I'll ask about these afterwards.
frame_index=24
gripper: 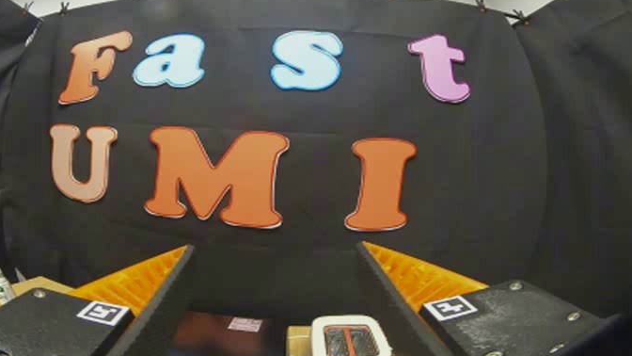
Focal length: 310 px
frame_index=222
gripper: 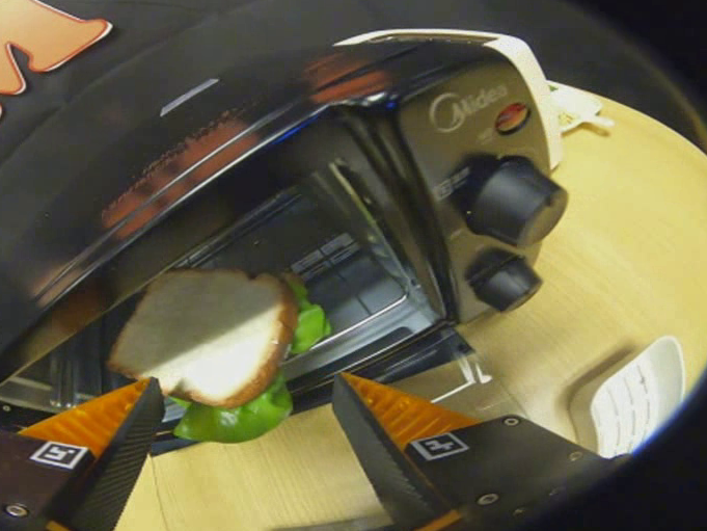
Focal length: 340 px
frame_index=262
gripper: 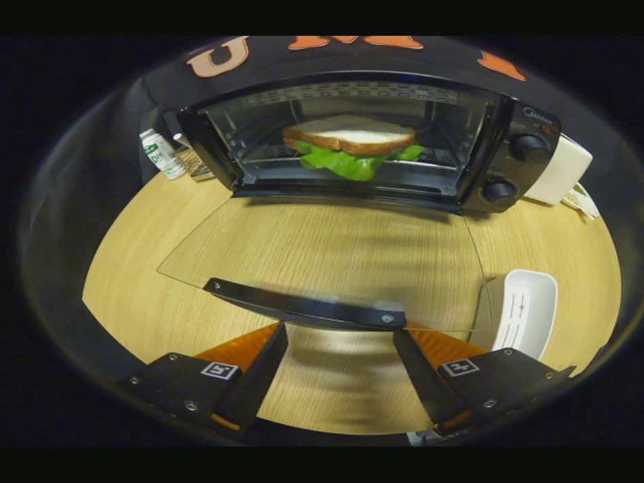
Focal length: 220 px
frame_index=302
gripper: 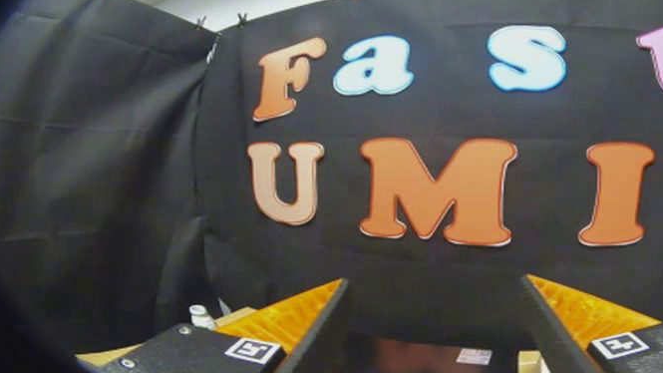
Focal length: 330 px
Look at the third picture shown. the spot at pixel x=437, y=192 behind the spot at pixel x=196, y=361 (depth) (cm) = 14
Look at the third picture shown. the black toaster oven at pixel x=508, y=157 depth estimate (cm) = 12
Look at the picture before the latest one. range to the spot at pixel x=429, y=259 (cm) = 22
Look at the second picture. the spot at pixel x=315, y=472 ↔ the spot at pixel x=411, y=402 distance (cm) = 14
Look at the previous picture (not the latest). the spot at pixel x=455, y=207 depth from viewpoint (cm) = 21
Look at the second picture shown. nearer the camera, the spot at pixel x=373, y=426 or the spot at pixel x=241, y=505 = spot at pixel x=373, y=426
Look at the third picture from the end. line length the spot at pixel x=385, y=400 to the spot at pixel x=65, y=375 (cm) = 27
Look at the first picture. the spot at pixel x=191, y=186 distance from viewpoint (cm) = 79
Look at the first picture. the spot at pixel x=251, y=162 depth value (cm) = 79
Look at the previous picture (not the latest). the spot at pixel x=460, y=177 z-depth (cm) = 19
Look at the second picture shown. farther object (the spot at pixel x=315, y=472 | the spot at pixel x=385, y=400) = spot at pixel x=315, y=472
